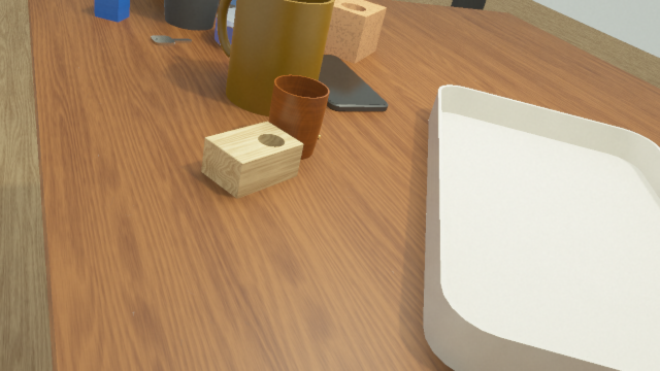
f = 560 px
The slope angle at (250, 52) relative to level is 90 degrees.
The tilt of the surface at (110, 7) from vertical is 0 degrees.
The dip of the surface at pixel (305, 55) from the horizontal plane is 90 degrees.
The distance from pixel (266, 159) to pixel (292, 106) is 5.8 centimeters.
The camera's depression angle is 31 degrees.
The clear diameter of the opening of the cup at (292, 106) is 4.4 centimeters.
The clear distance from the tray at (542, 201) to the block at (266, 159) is 10.7 centimeters.
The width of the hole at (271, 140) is 2.1 centimeters.
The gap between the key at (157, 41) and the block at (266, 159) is 24.4 centimeters.
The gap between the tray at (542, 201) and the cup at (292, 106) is 10.1 centimeters.
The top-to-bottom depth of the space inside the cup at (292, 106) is 5.6 centimeters.
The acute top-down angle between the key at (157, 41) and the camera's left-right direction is 33 degrees.
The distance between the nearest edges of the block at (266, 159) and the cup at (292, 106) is 0.6 centimeters.
